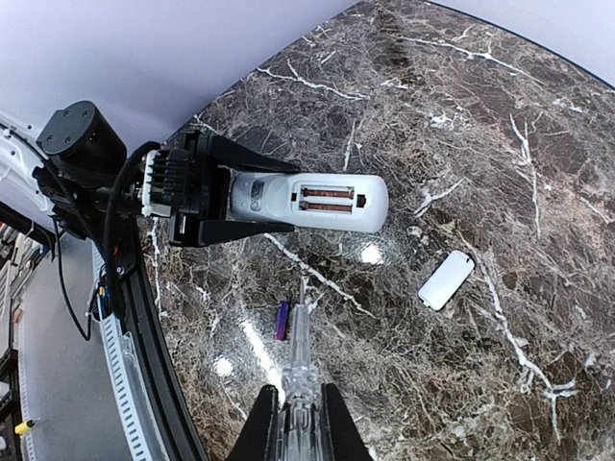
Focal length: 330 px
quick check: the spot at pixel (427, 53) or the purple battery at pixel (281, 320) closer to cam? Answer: The purple battery at pixel (281, 320)
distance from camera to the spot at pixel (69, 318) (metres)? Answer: About 0.512 metres
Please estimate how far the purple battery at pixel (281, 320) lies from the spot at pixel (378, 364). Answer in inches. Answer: About 4.4 inches
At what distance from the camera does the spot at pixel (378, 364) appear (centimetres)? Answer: About 28.5 centimetres
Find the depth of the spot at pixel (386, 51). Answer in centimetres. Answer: About 48.2 centimetres
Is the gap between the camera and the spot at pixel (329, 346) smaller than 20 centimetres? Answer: No
